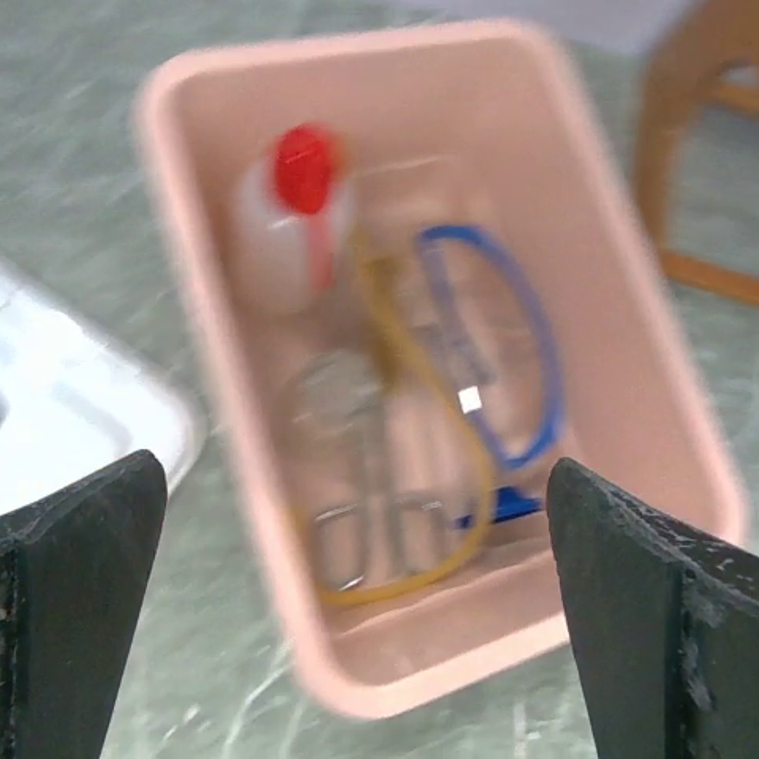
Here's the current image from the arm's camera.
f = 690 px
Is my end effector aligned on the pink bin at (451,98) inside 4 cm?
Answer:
No
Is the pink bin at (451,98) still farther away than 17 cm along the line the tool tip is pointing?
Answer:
Yes
